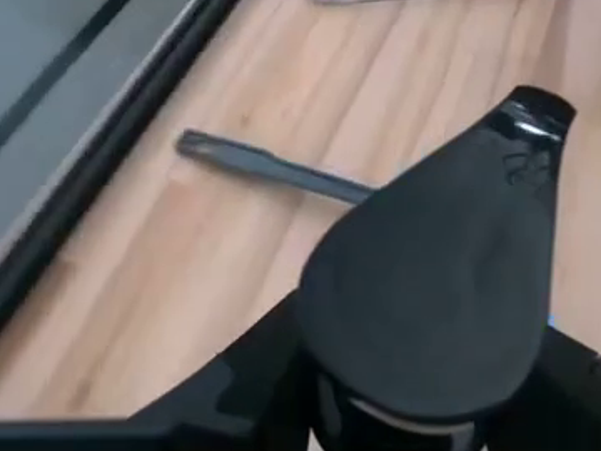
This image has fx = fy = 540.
> What's the distance from my viewpoint to the spot at pixel 10,144 (mm)?
1552 mm
> how much further is the spot at pixel 80,194 than the spot at pixel 374,278 from the cam
In mm, please.
295 mm
> Which is the closer of the two, the spot at pixel 89,371 or the spot at pixel 384,373?
The spot at pixel 384,373
> The spot at pixel 540,216 is how far from the camera (mm)?
74 mm
> How far does the spot at pixel 463,176 lie from the point of view of this shot (mm)?
79 mm
> Estimate the true distance between the spot at pixel 374,278 and the spot at pixel 80,194. In mm, please.
333 mm
